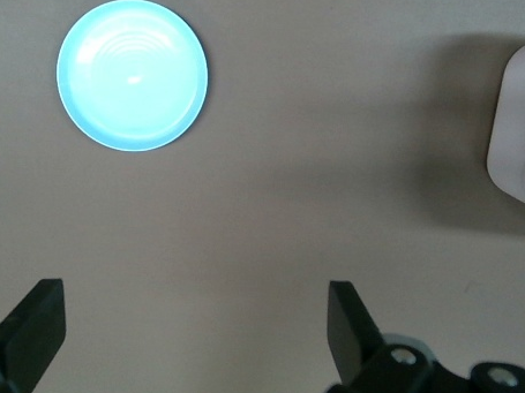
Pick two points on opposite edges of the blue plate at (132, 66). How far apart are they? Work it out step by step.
Actual size ≈ 18.5 cm
Opposite edges: (57, 74), (207, 74)
Apparent size = 207 - 57 = 150 px
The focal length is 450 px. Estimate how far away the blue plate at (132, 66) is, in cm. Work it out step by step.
Distance from the camera = focal length * actual size / apparent size = 450 * 18.5 / 150 = 55.5 cm
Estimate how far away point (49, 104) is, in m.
0.572
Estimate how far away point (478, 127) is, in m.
0.570
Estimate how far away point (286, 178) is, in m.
0.583
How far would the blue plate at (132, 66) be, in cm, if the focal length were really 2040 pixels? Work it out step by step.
Distance from the camera = focal length * actual size / apparent size = 2040 * 18.5 / 150 = 251.6 cm
